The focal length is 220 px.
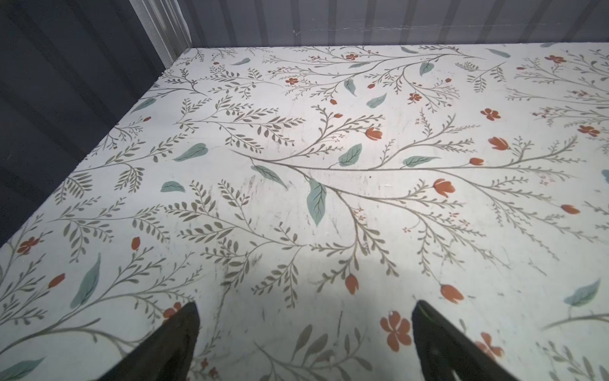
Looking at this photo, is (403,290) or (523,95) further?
(523,95)

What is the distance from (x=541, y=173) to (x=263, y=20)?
15.45 inches

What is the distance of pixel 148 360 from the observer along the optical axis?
6.5 centimetres

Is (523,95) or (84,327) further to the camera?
(523,95)

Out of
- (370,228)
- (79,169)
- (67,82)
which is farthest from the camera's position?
(67,82)

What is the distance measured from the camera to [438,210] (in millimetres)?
156

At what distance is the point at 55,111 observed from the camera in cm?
23.3

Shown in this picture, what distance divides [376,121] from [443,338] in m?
0.181

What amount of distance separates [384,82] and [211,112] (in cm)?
20.2

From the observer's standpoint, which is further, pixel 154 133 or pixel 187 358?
pixel 154 133

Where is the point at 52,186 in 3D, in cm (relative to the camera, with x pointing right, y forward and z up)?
(-27.2, 23.3, 0.4)

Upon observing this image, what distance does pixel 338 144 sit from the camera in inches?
7.89

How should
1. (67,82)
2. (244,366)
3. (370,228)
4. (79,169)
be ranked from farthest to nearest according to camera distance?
(67,82) > (79,169) > (370,228) > (244,366)

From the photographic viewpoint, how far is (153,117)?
0.244m

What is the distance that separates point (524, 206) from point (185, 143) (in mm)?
288

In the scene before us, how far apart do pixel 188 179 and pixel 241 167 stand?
4.6cm

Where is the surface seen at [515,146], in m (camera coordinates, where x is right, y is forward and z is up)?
(0.181, 0.184, 0.035)

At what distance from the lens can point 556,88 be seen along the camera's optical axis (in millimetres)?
224

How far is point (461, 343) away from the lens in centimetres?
6.9

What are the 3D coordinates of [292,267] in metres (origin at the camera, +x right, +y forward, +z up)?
(-0.008, 0.140, -0.047)

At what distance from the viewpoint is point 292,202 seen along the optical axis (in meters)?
0.168

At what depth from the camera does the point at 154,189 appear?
18.5 cm

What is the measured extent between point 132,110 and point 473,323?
1.182 feet
